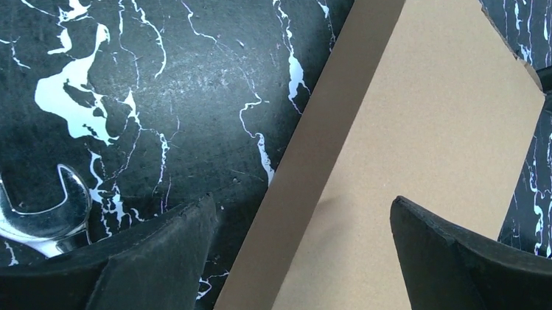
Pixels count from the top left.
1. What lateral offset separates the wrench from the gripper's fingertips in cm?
left: 12.2 cm
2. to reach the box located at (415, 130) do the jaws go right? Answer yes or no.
yes
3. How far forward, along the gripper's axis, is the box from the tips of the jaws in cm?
5.6 cm
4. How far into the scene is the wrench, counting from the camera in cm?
15.3 cm
